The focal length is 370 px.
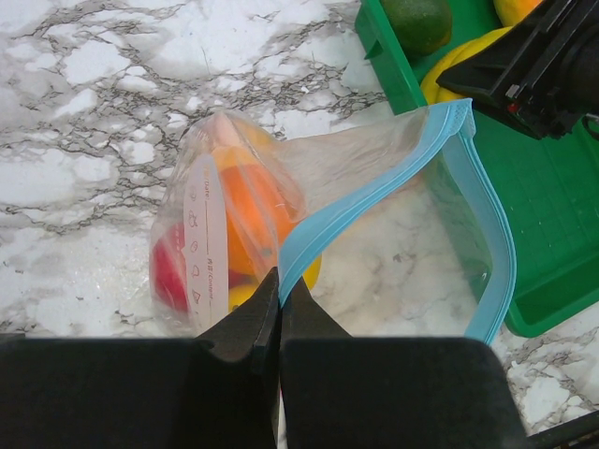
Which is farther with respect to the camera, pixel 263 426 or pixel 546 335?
pixel 546 335

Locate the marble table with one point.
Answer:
(94,140)

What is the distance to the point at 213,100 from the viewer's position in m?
0.36

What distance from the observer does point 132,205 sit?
33.2 centimetres

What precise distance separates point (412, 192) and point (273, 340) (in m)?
0.33

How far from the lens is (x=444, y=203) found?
0.39 metres

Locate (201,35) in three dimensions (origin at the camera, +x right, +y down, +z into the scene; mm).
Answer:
(-101, -195, 365)

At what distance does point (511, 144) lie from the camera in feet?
1.34

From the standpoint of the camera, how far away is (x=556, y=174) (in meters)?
0.41

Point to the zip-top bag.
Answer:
(235,159)

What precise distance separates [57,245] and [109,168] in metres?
0.08

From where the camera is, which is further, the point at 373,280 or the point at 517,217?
the point at 517,217

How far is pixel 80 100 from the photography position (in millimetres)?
335

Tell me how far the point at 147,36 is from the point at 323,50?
17.7 cm

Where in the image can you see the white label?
[207,243]

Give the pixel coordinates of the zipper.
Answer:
[360,194]

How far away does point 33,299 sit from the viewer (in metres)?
0.31

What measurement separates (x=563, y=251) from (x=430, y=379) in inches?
18.36

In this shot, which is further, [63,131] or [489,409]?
[63,131]

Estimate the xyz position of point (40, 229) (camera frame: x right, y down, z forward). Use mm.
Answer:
(-228, 0, 316)

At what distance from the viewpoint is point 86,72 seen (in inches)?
13.37
